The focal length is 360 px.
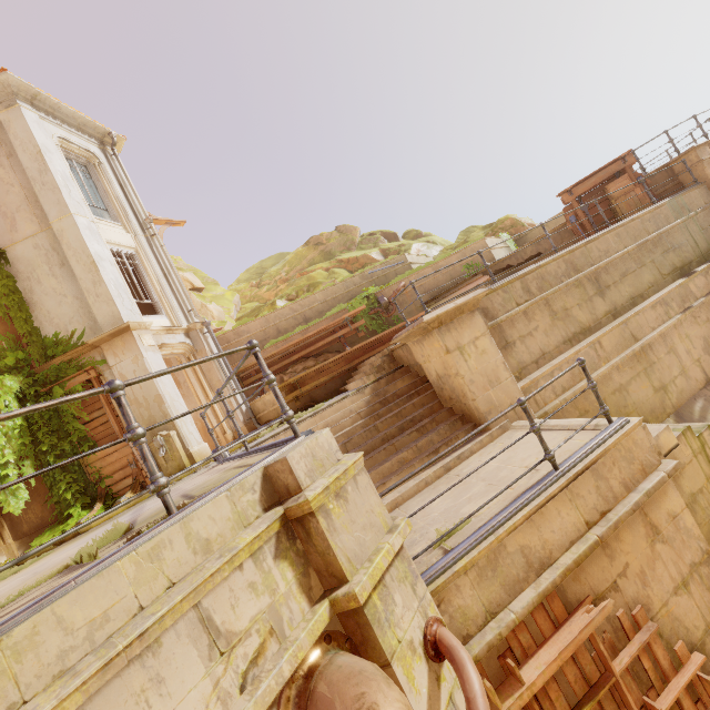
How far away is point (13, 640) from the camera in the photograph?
60.3 inches

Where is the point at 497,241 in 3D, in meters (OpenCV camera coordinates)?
(6.95, -5.55, 17.31)

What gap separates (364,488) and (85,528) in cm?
804

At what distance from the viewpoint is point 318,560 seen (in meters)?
2.54

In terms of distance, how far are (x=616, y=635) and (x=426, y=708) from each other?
2.87m

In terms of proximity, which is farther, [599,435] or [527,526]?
[599,435]

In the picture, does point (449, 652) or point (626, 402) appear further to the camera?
point (626, 402)

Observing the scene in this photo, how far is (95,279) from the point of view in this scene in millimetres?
10562

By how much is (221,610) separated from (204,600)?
121 mm

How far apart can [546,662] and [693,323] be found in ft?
32.4

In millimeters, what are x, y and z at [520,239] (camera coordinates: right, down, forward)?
(8804, -6154, 18844)

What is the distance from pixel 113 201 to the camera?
13.0 meters

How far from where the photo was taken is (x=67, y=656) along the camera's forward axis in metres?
1.62

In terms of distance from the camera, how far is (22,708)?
147cm

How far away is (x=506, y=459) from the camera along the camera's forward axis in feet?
17.8

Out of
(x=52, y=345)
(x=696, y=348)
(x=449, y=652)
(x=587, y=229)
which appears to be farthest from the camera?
(x=587, y=229)

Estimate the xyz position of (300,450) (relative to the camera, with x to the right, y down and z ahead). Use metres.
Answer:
(-0.43, 0.75, 2.76)

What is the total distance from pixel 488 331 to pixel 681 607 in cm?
465

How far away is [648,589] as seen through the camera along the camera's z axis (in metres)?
4.18

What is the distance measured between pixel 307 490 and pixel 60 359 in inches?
439

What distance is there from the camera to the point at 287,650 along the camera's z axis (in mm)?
2119

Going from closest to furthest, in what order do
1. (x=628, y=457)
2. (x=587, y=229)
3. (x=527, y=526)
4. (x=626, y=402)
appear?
(x=527, y=526), (x=628, y=457), (x=626, y=402), (x=587, y=229)

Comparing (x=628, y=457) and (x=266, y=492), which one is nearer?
(x=266, y=492)
